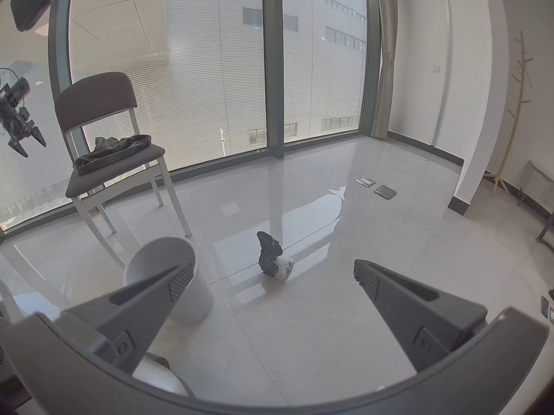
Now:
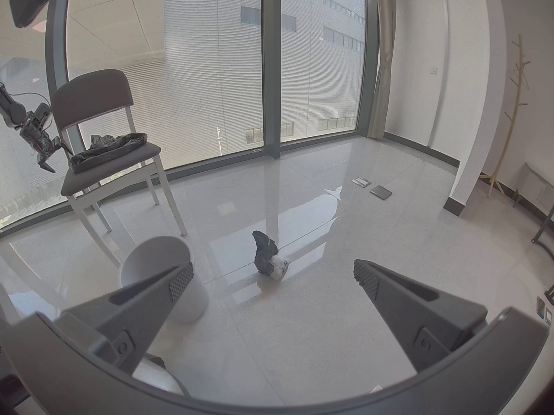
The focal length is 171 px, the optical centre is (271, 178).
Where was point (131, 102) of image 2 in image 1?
[134, 104]
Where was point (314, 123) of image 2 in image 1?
[317, 123]
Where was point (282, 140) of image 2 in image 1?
[286, 140]
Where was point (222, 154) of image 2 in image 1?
[226, 155]
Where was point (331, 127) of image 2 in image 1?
[334, 127]
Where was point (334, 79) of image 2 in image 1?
[337, 78]
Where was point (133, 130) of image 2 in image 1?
[137, 132]
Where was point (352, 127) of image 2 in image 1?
[355, 126]
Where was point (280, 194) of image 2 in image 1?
[284, 194]
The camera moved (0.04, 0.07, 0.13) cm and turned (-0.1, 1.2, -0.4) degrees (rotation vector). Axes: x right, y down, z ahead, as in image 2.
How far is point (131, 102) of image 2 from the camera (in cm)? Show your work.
Same point in image 1: (134, 104)
Lens distortion: too large to triangulate
Depth by eye ≈ 65.9 cm
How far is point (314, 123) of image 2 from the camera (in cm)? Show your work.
Same point in image 1: (317, 123)
Lens distortion: small
Corrected for the turn = (317, 123) rotated by (0.1, -1.2, 0.4) degrees = (314, 123)
Disparity in x = 314 − 314 = 0 px, too small to triangulate
Depth by eye ≈ 178.7 cm
